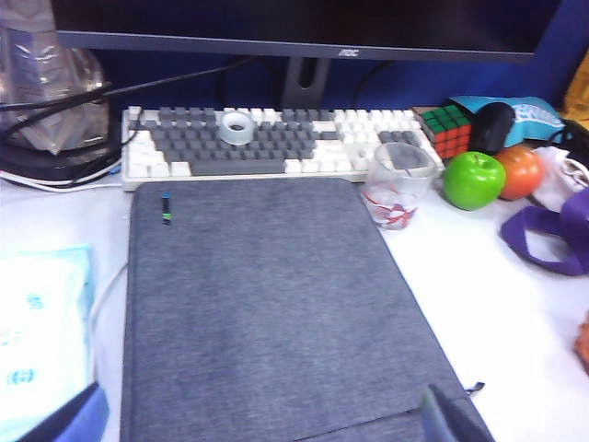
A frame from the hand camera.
Input: Measured only along the gripper's pointing direction, how far away from the fingertips is the gray bag at (268, 304)?
Output: 23.9 centimetres
